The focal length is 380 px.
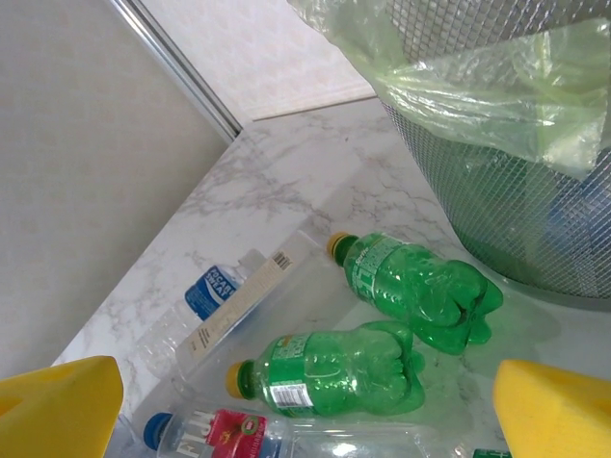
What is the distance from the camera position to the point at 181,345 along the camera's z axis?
0.358m

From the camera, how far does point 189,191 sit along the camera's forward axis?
0.827 metres

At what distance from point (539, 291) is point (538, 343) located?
0.112 feet

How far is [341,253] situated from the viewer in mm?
347

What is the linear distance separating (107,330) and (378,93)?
56.3 cm

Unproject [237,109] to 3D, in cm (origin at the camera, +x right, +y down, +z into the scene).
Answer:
(-14.6, -25.9, 81.9)

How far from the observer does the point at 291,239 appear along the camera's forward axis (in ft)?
1.215

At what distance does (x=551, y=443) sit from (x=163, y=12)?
31.89 inches

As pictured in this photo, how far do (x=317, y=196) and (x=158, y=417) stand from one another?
0.302 meters

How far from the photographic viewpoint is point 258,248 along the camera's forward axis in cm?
49.3

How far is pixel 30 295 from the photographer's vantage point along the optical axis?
0.632 m

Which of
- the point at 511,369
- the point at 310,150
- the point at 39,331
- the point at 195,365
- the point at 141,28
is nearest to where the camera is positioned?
the point at 511,369

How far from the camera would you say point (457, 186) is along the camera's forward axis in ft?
0.704

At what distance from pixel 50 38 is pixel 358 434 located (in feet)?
2.488

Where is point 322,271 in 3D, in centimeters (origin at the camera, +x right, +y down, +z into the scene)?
(1.6, 4.1, 36.2)

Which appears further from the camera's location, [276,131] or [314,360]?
[276,131]

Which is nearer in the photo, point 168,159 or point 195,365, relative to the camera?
point 195,365

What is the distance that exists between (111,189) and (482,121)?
28.24 inches

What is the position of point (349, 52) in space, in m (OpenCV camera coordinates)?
(0.019, -0.077, 0.165)

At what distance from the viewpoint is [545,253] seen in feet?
0.705

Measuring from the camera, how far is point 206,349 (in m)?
0.333

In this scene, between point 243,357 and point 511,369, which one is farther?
point 243,357

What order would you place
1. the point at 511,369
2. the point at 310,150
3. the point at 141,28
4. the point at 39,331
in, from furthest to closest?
the point at 141,28, the point at 39,331, the point at 310,150, the point at 511,369
